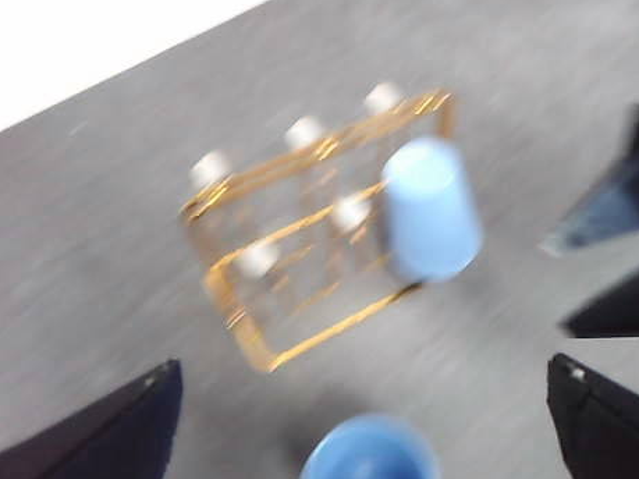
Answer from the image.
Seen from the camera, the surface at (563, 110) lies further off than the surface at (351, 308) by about 127 mm.
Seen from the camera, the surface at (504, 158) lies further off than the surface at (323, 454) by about 263 mm.
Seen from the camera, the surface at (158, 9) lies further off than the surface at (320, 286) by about 178 mm.
